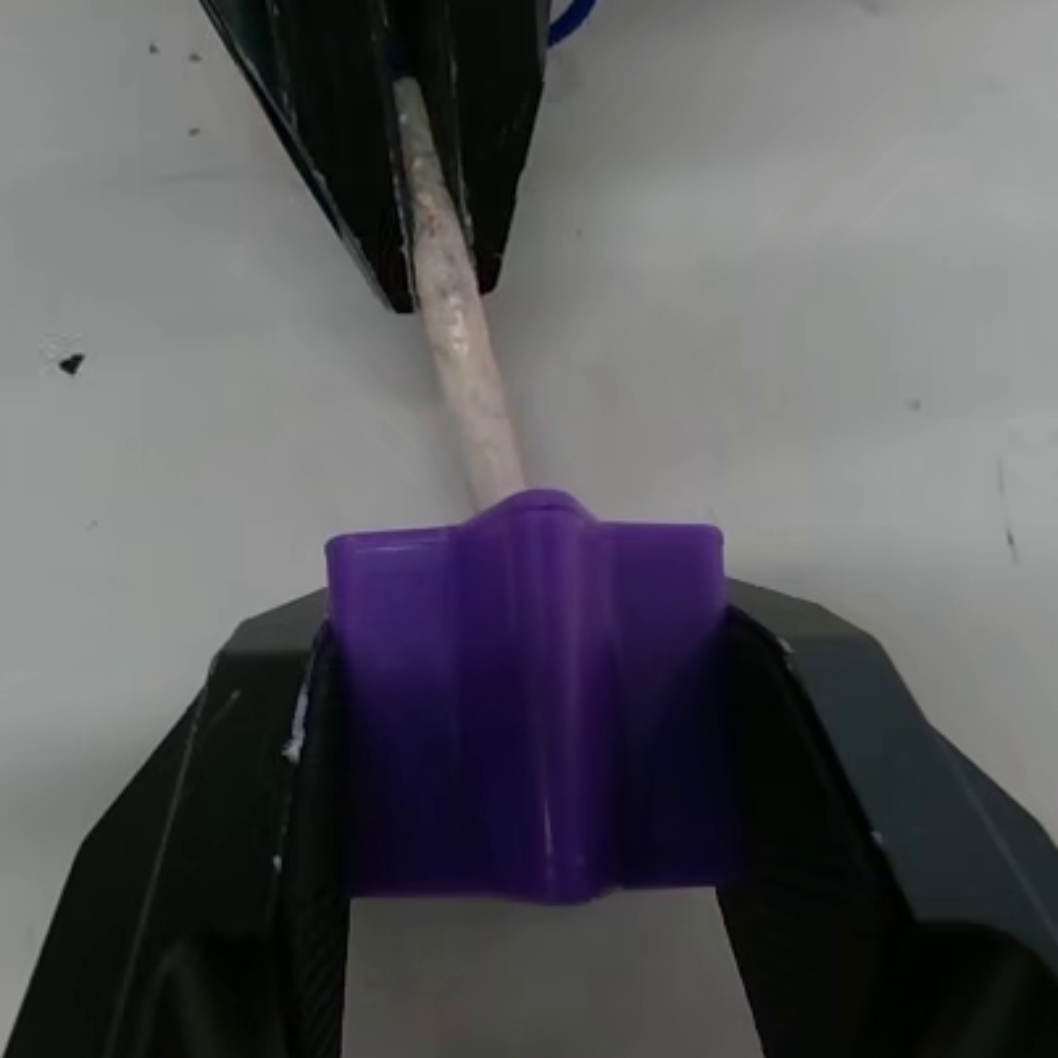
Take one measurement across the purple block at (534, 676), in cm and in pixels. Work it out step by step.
True span: about 2.9 cm
Opposite edges: (520, 497), (552, 903)
Apparent span = sqrt((552 - 520)^2 + (903 - 497)^2) = 407 px
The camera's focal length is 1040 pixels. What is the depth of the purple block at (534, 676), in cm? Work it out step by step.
Distance from the camera = focal length * true span / apparent span = 1040 * 2.9 / 407 = 7.4 cm
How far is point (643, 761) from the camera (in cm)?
7.7
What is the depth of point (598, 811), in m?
0.07
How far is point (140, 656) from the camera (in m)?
0.10
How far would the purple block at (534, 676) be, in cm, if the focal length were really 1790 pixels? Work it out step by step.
Distance from the camera = focal length * true span / apparent span = 1790 * 2.9 / 407 = 12.8 cm
